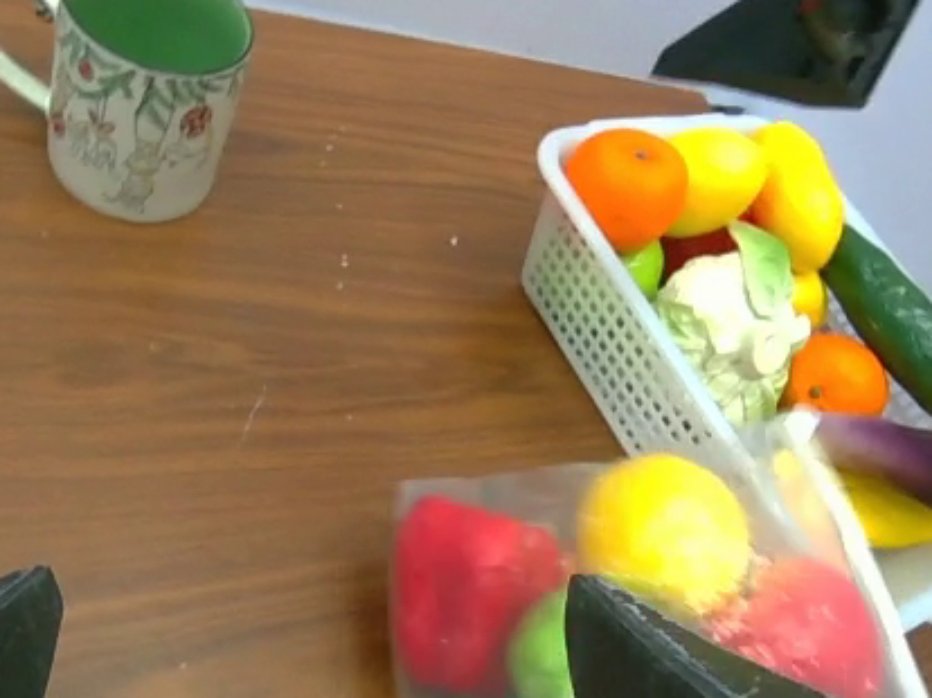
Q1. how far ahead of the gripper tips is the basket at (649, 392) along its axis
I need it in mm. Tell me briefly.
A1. Estimated 299 mm.

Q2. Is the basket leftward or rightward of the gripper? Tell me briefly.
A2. right

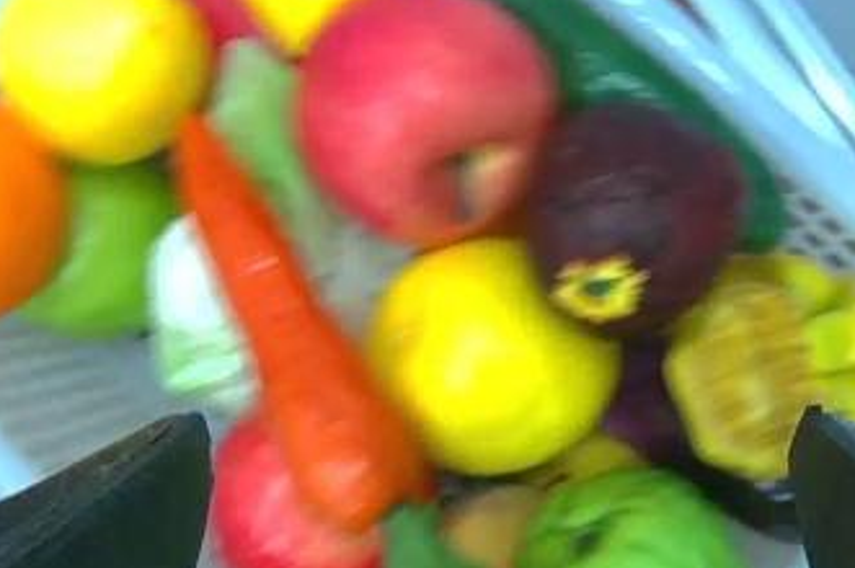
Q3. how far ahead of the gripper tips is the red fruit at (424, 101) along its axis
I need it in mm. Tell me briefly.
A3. Estimated 141 mm.

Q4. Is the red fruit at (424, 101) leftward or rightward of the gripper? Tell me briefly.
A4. left

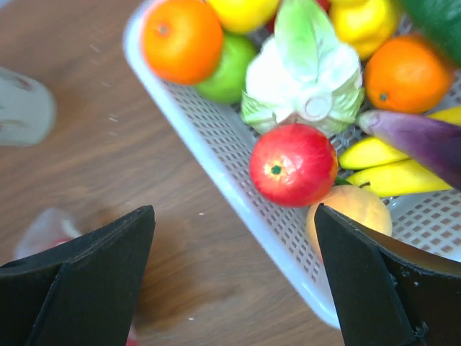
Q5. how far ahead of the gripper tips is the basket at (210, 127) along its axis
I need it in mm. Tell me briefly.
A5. Estimated 141 mm.

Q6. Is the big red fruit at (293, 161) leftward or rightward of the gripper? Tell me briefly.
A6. right

